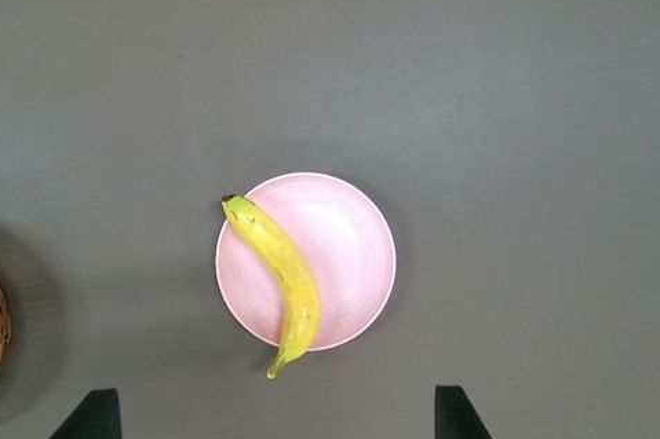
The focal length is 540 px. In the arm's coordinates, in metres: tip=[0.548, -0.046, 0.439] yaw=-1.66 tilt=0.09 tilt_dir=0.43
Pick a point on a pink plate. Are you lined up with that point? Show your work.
Pink plate: pixel (339, 229)
Going straight down, the gripper lands at: (319, 242)
Gap right in the image ≈ 0.024 m
Gap up in the image ≈ 0.015 m
Image right, in the arm's axes = (cos(yaw), sin(yaw)) = (cos(-1.66), sin(-1.66)) = (-0.089, -0.996)
Image up, in the arm's axes = (-sin(yaw), cos(yaw)) = (0.996, -0.089)
Move = gap right × image right + gap up × image up = 0.024 × (-0.089, -0.996) + 0.015 × (0.996, -0.089) = (0.013, -0.025) m
Target = tip + move = (0.548, -0.046) + (0.013, -0.025) = (0.561, -0.071) m
Distance to move = √(0.013² + (-0.025)²) = 0.028 m
Lined up (within 0.02 m)? 0.028 ≥ 0.02, so no
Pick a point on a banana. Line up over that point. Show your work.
Banana: pixel (256, 227)
Going straight down, the gripper lands at: (319, 242)
Gap right in the image ≈ -0.062 m
Gap up in the image ≈ 0.022 m
Image right, in the arm's axes = (cos(yaw), sin(yaw)) = (cos(-1.66), sin(-1.66)) = (-0.089, -0.996)
Image up, in the arm's axes = (-sin(yaw), cos(yaw)) = (0.996, -0.089)
Move = gap right × image right + gap up × image up = -0.062 × (-0.089, -0.996) + 0.022 × (0.996, -0.089) = (0.027, 0.060) m
Target = tip + move = (0.548, -0.046) + (0.027, 0.060) = (0.575, 0.014) m
Distance to move = √(0.027² + 0.060²) = 0.066 m
Lined up before moving (within 0.02 m)? 0.066 ≥ 0.02, so no
